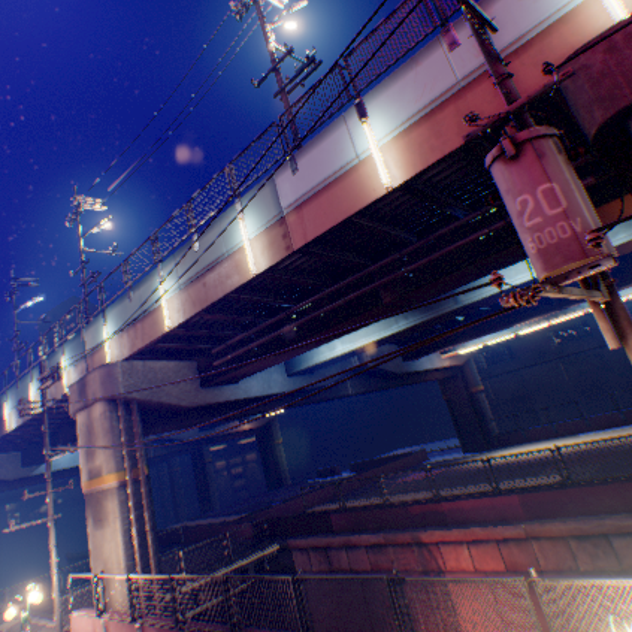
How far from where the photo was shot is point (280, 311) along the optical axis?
722 inches

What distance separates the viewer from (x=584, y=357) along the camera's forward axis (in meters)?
46.1

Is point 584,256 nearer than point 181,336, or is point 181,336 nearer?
point 584,256

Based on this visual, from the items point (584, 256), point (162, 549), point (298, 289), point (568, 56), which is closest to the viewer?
point (584, 256)

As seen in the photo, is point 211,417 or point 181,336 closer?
point 181,336

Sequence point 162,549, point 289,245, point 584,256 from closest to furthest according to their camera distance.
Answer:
point 584,256
point 289,245
point 162,549

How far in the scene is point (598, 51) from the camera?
728cm

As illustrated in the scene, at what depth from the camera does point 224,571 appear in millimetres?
22871

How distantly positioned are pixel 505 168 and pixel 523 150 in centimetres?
26

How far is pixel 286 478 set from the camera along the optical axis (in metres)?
57.7

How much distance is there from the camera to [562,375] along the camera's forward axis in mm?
47158

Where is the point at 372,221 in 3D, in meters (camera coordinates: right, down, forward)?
(1.52, -2.61, 12.83)

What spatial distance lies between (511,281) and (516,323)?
13.0 metres

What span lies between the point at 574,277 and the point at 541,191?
1.31 m

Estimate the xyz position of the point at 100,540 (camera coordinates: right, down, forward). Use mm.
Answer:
(-8390, 8558, 19196)

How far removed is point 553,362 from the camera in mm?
47622

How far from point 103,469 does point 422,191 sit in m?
16.0

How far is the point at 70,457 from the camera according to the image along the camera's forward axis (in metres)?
41.1

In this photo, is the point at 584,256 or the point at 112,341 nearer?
the point at 584,256

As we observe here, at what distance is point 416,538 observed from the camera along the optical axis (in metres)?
20.1

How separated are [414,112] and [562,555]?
14752 millimetres

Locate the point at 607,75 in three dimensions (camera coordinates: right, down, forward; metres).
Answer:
(4.46, -3.72, 7.22)

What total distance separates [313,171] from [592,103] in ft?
21.9
